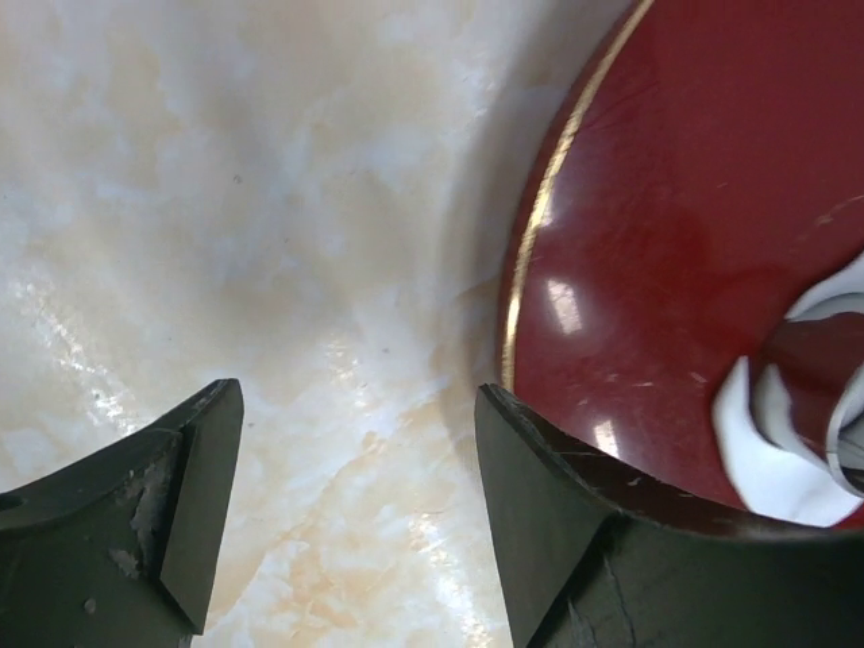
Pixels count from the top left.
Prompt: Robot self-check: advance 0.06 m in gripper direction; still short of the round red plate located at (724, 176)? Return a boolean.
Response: true

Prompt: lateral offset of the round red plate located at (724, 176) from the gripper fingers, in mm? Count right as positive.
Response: 123

